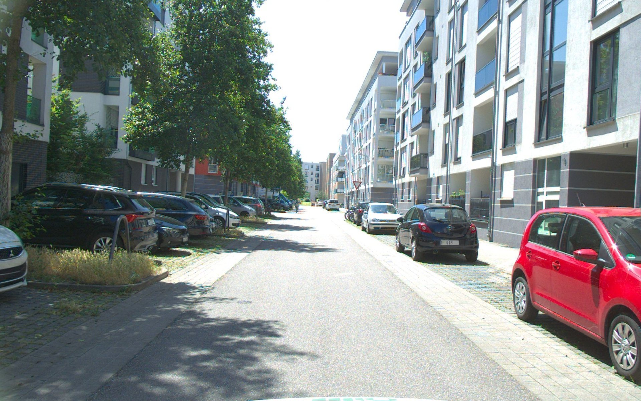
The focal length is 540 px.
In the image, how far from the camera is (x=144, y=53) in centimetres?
1067

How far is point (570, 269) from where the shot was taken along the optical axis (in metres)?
5.99

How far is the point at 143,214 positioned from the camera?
1149 cm

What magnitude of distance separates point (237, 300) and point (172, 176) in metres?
39.0

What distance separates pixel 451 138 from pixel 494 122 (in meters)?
7.11

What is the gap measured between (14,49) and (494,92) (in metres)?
18.7

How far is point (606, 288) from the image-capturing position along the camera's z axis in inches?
206

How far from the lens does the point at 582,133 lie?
15.3 meters

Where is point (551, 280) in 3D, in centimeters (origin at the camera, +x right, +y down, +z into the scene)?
(268, 94, 640)

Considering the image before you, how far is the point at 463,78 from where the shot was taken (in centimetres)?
2865

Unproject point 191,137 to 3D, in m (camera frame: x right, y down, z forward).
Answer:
(-5.06, -2.16, 20.26)

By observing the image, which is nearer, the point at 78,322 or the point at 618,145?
the point at 78,322

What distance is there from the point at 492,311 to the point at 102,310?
17.2ft

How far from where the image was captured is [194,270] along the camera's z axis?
11347 millimetres

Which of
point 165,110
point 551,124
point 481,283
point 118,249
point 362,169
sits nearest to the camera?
point 481,283

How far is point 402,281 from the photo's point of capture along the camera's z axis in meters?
10.2

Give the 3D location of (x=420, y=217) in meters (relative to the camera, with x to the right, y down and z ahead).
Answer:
(2.48, 0.50, 14.05)

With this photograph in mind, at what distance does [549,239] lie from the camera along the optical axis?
22.6 ft

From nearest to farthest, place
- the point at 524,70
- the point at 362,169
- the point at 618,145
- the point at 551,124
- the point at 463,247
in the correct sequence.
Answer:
the point at 463,247
the point at 618,145
the point at 551,124
the point at 524,70
the point at 362,169

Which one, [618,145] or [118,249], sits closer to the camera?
[118,249]

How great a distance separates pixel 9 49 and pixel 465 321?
846cm

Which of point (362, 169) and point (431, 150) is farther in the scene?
point (362, 169)

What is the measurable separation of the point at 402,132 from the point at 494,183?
954 inches
